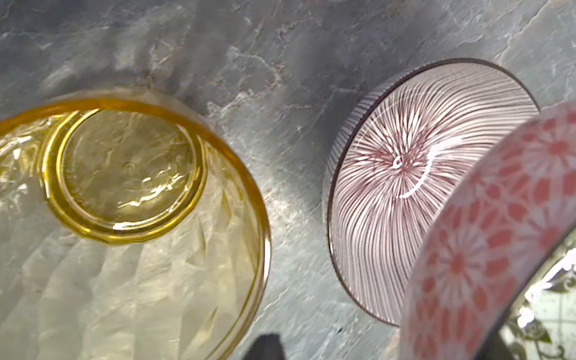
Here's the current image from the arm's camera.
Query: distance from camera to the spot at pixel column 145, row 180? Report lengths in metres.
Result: 0.215
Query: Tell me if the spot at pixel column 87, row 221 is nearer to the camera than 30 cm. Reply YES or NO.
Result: YES
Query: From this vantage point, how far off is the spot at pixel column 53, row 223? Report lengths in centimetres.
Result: 21.2
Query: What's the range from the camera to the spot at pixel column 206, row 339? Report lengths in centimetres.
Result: 15.1
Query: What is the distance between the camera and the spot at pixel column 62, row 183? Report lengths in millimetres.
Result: 207
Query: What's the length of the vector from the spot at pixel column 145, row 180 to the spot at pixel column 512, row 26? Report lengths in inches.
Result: 8.2
